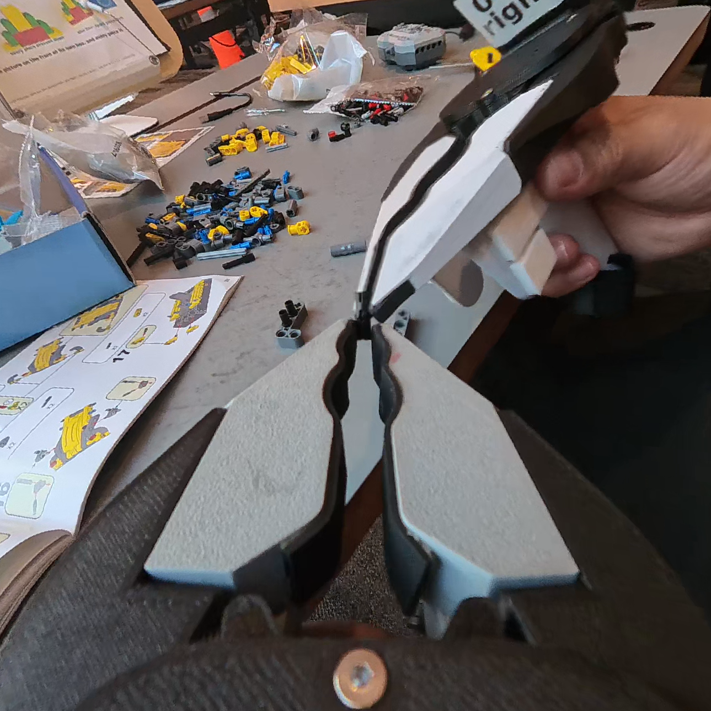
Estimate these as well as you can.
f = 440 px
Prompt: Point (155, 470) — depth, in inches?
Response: 3.2 inches

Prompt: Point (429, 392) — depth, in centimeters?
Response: 10.0 centimeters

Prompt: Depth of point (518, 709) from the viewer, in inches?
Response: 1.8 inches

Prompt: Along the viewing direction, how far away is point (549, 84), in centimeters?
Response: 15.4 centimeters

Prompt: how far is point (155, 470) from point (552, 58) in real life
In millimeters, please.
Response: 188 millimeters

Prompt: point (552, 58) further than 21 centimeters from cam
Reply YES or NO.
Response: NO

